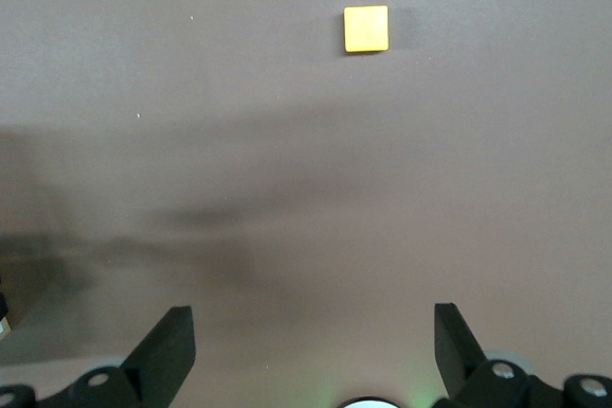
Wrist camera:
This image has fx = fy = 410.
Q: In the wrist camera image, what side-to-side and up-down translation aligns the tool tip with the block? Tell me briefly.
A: Roughly 1.8 inches right and 7.1 inches up.
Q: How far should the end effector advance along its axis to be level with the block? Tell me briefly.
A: 13.7 inches or so.
